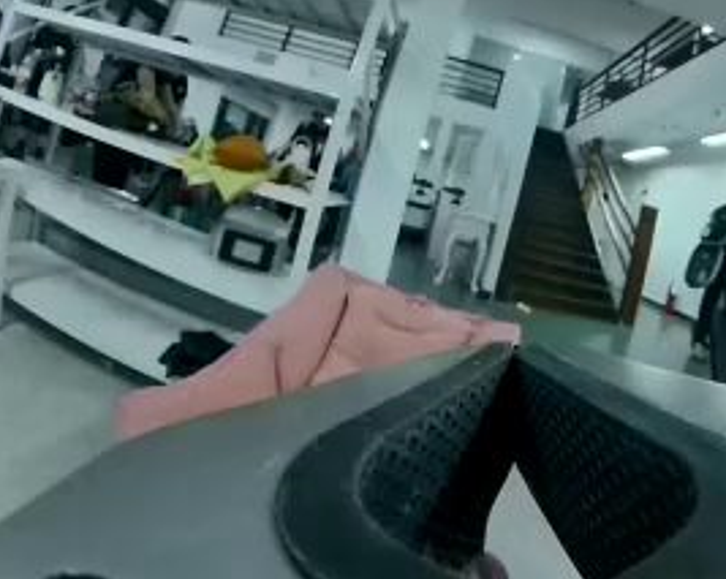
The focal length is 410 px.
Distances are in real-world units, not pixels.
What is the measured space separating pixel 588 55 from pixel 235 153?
205.42 inches

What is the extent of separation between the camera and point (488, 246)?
391.1cm

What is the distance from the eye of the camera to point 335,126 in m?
1.423

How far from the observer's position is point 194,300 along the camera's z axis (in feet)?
7.744

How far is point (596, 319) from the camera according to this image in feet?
12.596

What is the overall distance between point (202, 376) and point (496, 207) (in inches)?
134.18

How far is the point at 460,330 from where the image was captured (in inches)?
42.70

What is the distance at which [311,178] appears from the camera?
1705 mm

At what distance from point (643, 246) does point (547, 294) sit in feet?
3.663

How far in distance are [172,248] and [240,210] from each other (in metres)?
0.343

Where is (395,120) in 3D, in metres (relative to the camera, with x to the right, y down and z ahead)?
(0.122, -0.768, 1.816)

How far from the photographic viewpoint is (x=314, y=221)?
4.975 feet

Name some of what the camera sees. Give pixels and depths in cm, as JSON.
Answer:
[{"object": "pink chair", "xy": [319, 332], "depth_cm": 120.3}]

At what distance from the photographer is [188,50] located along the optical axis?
4.824 ft

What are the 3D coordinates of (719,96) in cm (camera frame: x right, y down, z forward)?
(353.7, -176.8, 276.8)
